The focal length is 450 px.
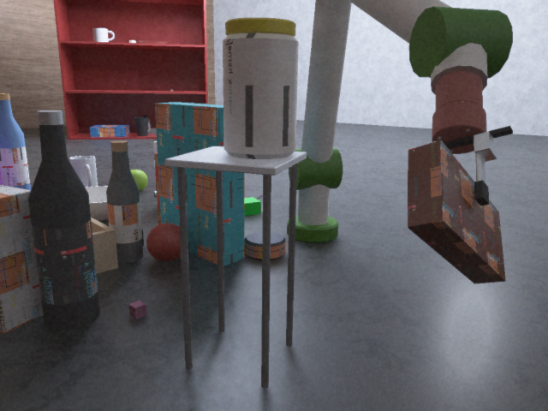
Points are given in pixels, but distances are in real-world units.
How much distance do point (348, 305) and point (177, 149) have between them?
17.57 inches

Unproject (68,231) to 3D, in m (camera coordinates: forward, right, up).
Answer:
(0.605, -0.276, -0.035)

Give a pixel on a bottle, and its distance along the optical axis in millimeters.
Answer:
[62,234], 602 millimeters

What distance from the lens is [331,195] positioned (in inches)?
56.30

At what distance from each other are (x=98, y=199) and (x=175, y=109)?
1.621 ft

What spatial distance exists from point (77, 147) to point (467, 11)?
219.4cm

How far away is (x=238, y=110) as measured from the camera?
0.478m

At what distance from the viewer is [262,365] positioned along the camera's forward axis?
1.690 feet

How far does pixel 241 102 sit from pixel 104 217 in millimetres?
767

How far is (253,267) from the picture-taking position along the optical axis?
86.3cm

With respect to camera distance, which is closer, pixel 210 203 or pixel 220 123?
pixel 220 123

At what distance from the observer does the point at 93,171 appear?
139.5cm

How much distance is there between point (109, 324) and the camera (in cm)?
65.5

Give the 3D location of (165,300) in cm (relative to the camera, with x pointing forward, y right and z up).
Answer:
(73.0, -17.5, -15.3)

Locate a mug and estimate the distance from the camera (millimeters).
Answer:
(86, 169), 1373 millimeters

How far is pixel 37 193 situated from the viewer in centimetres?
59.2

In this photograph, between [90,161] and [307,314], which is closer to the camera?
[307,314]

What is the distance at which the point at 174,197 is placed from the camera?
3.067ft

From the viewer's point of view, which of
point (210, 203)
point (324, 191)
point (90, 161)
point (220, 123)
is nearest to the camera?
point (220, 123)
